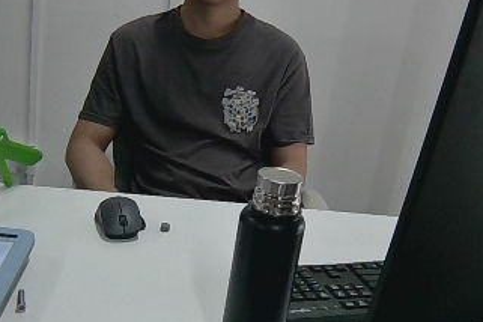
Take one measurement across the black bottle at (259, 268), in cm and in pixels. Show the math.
Actual span ≈ 6.4 cm
Endpoints: (232, 264), (292, 275)
Span in the image = sqrt((292 - 232)^2 + (275 - 264)^2) = 61 px
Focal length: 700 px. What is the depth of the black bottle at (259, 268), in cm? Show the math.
Distance = focal length * actual span / span in the image = 700 * 6.4 / 61 = 73.4 cm
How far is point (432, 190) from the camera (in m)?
0.55
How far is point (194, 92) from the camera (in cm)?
151.3
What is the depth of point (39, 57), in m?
2.25
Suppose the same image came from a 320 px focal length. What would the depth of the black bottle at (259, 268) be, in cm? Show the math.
Distance = focal length * actual span / span in the image = 320 * 6.4 / 61 = 33.6 cm
